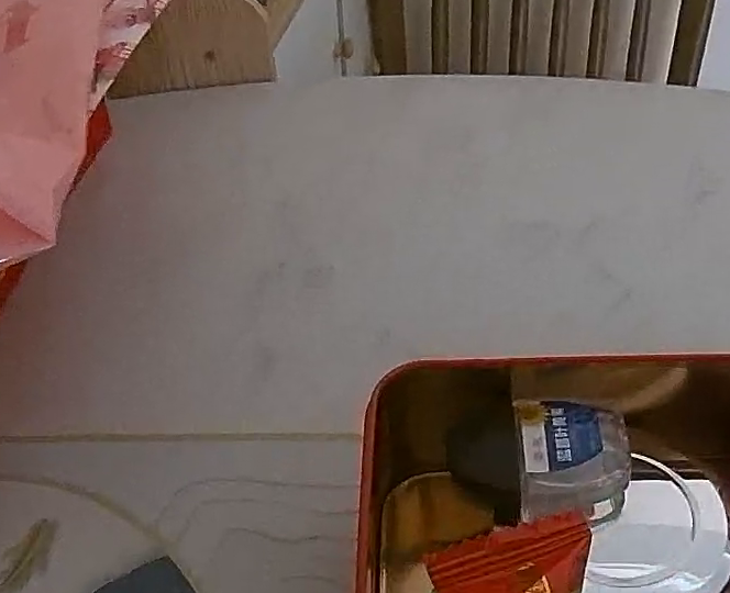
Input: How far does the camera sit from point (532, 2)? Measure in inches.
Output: Point (532, 2) sits about 41.5 inches away.
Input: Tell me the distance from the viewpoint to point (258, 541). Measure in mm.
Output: About 275 millimeters.
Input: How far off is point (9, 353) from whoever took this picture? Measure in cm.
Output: Around 37.1 centimeters.
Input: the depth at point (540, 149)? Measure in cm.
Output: It's 45.9 centimeters away.
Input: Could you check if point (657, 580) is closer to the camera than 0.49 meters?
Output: yep
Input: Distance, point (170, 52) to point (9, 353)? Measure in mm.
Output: I'd say 270 millimeters.
